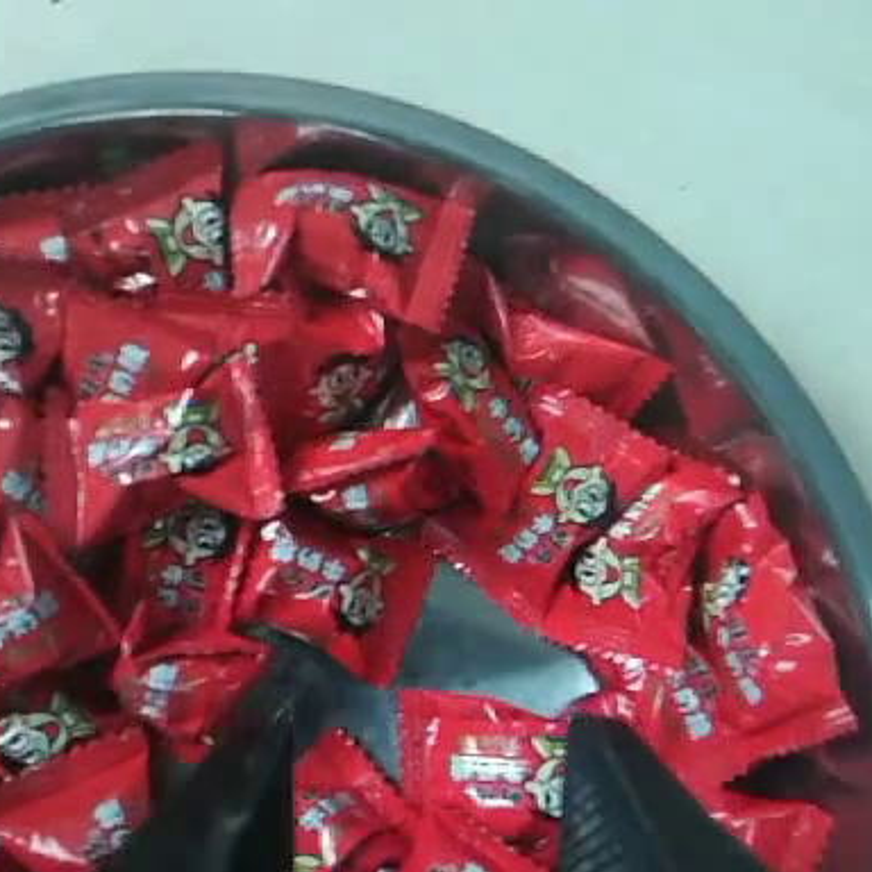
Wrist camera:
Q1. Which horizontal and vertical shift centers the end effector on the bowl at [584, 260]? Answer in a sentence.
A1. You'd go 0.029 metres to the right and 0.041 metres up.

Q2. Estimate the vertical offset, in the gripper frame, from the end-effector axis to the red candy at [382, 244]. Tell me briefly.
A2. Approximately 0.046 metres up.

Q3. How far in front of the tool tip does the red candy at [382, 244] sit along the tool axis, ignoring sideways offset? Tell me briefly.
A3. 0.091 metres from the fingertips.

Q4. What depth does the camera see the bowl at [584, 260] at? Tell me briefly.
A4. About 0.204 metres.

